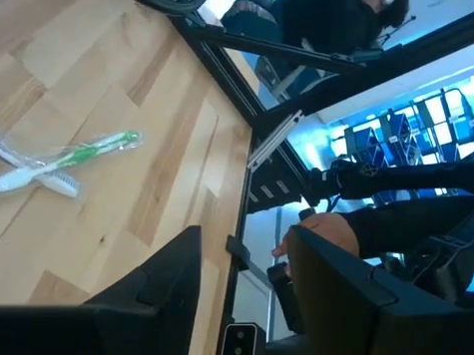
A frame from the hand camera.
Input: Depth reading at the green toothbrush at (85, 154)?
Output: approximately 322 millimetres
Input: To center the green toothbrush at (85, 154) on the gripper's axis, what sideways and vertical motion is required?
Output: left by 146 millimetres and down by 31 millimetres
